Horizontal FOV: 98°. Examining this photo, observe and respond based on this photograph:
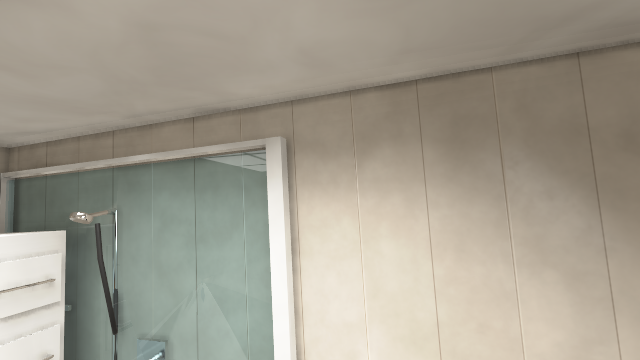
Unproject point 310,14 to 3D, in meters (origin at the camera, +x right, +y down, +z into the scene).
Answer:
(-0.027, -0.466, 0.791)

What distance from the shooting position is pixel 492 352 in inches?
43.76

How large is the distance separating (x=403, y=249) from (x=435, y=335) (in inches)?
14.50

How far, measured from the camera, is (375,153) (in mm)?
1292

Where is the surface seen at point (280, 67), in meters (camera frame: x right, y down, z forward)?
(-0.152, -0.434, 1.084)

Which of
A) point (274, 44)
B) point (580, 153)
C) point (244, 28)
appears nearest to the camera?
point (244, 28)

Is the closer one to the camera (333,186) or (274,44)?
(274,44)

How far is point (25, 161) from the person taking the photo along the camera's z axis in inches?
77.71

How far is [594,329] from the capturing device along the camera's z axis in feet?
3.369

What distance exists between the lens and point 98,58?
3.118ft

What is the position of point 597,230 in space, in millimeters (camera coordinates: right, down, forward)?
(1030, 188, 1043)

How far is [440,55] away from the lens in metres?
1.062

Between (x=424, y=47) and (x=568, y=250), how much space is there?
93.5cm

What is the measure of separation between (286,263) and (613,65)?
1522mm

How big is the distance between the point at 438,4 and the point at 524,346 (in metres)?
1.256

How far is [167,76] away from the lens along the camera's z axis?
3.622 feet

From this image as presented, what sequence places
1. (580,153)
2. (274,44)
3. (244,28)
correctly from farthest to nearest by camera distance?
(580,153) > (274,44) > (244,28)

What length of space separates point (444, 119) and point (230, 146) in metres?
1.016

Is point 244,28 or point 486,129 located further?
point 486,129

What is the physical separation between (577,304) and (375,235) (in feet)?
2.532

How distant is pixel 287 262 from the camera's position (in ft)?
4.277

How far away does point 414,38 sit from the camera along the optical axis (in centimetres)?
94.0

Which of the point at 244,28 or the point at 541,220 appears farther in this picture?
the point at 541,220
